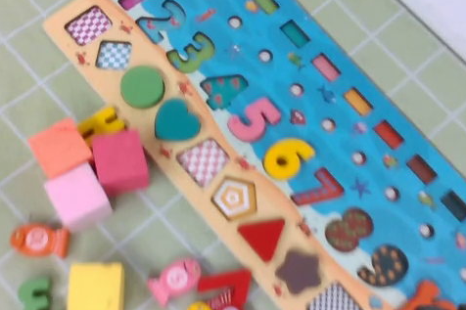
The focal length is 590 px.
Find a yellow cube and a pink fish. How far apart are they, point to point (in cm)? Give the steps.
Yellow cube: pixel (95, 283), depth ≈ 41.1 cm
Pink fish: pixel (182, 275), depth ≈ 44.0 cm
Difference across the image ≈ 5.9 cm
Depth difference = 44.0 - 41.1 = 2.9 cm
Distance = sqrt(difference across the image^2 + depth difference^2) = sqrt(5.9^2 + 2.9^2) = 6.6 cm
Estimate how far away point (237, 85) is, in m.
0.492
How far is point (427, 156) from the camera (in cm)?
48.4
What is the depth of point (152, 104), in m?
0.481
